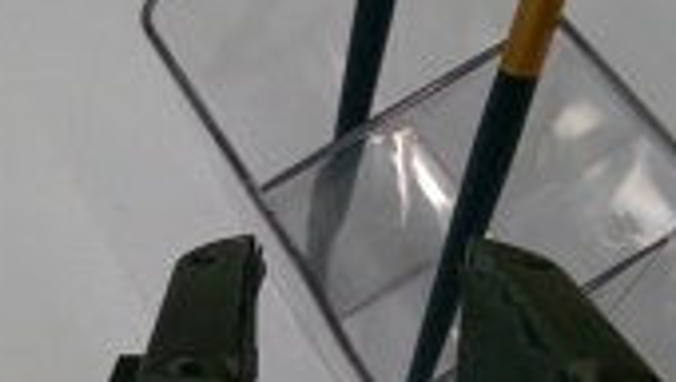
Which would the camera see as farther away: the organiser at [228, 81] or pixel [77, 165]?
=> pixel [77, 165]
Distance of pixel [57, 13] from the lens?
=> ~0.289 meters
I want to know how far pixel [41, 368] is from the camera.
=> ~0.240 meters
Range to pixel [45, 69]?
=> ~0.281 meters
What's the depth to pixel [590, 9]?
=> ~0.276 meters
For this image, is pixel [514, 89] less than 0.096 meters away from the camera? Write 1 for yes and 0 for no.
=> 0
